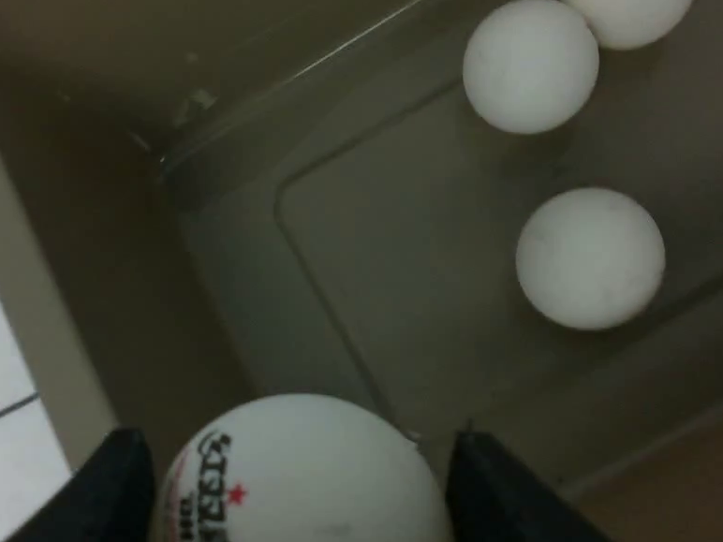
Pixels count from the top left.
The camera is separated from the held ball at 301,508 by 0.09 meters.
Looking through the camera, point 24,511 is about 0.27 meters away.
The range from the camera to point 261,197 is 0.29 meters.
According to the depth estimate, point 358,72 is 0.30 meters from the camera.
